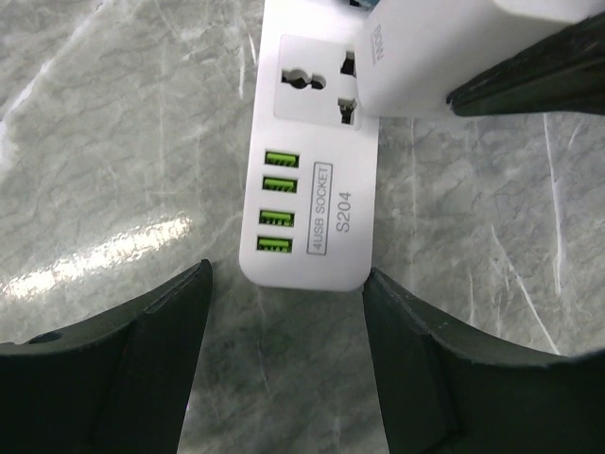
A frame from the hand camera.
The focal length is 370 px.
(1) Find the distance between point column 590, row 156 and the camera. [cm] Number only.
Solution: 19.5
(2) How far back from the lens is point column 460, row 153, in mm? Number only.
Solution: 182
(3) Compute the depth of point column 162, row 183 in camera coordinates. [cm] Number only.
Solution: 15.6
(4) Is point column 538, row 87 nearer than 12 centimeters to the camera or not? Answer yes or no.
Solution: yes
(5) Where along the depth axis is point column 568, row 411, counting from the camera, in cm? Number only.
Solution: 4.1
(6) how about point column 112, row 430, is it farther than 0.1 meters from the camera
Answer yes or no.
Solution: no
